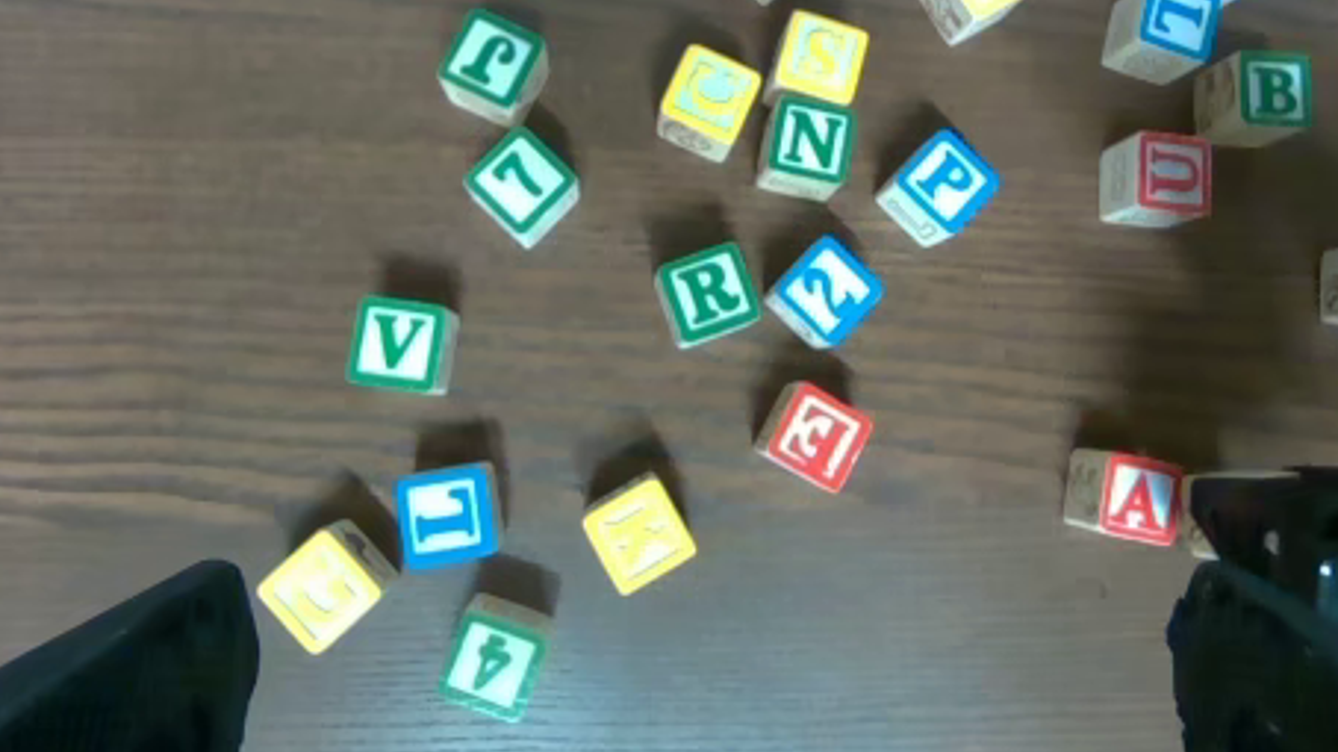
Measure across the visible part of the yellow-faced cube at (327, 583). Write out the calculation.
True size ≈ 2.9 cm
Opposite edges: (298, 551), (358, 617)
Size in the image = √((358 − 298)² + (617 − 551)²) = 89 px
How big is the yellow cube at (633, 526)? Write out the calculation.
True size ≈ 3.2 cm
Opposite edges: (615, 493), (661, 575)
Size in the image = √((661 − 615)² + (575 − 493)²) = 94 px
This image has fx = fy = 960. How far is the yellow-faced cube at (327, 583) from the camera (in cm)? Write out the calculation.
Depth = focal length × true size / size in the image = 960 × 2.9 / 89 = 31.3 cm
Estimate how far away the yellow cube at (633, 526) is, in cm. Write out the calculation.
Depth = focal length × true size / size in the image = 960 × 3.2 / 94 = 32.7 cm
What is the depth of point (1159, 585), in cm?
37.7
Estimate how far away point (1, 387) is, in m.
0.343
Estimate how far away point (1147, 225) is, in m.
0.391
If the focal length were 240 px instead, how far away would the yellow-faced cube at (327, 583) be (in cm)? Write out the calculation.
Depth = focal length × true size / size in the image = 240 × 2.9 / 89 = 7.8 cm
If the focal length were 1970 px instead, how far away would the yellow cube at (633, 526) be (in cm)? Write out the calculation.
Depth = focal length × true size / size in the image = 1970 × 3.2 / 94 = 67.1 cm
